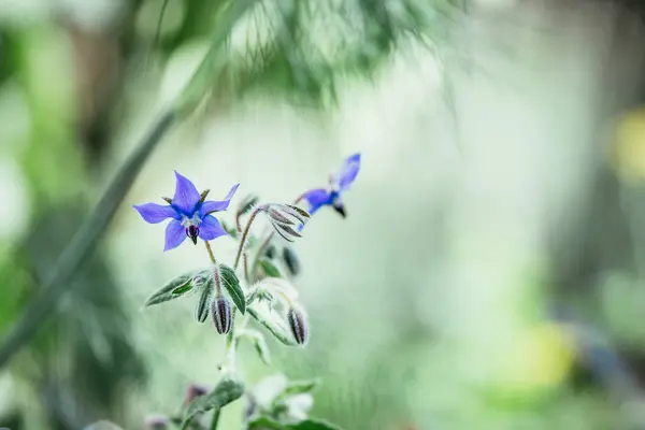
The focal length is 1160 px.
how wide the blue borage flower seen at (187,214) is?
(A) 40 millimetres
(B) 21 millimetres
B
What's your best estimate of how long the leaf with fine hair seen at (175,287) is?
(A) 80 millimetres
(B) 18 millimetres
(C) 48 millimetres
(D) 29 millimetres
B
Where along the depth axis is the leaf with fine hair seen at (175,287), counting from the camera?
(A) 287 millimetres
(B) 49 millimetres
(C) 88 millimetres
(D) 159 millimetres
A
